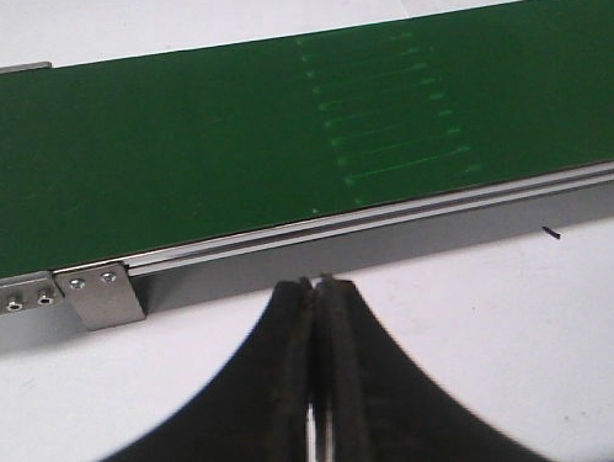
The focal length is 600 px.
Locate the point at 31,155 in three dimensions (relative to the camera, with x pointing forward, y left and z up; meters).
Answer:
(0.350, 0.159, 0.044)

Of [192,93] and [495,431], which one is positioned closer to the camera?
[495,431]

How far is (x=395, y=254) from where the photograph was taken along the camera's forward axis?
401mm

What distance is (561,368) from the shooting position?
1.192 ft

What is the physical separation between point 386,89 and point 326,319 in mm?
305

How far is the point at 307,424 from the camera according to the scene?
0.084 m

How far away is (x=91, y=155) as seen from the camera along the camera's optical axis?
35.1cm

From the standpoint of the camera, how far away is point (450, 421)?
0.072 metres

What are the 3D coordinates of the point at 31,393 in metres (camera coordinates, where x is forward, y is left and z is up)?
(0.349, 0.153, -0.090)

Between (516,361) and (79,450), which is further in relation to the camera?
(516,361)

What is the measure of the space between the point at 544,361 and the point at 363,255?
0.125m

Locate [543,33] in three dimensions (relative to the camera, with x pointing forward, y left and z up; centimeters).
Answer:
(41.4, -16.6, 13.8)

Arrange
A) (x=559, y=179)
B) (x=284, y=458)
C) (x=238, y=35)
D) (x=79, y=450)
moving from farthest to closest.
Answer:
(x=238, y=35), (x=559, y=179), (x=79, y=450), (x=284, y=458)

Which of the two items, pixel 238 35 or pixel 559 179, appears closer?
pixel 559 179

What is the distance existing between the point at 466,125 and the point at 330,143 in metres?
0.086

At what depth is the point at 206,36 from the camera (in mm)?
505

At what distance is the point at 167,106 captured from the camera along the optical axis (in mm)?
372

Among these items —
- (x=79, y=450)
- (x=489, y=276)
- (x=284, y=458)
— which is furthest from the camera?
(x=489, y=276)

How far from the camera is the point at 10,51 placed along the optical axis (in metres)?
0.489

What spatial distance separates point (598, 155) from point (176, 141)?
25.2 centimetres

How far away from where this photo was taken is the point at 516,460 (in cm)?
6.4

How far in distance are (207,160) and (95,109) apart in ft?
0.268

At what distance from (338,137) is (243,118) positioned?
61 millimetres
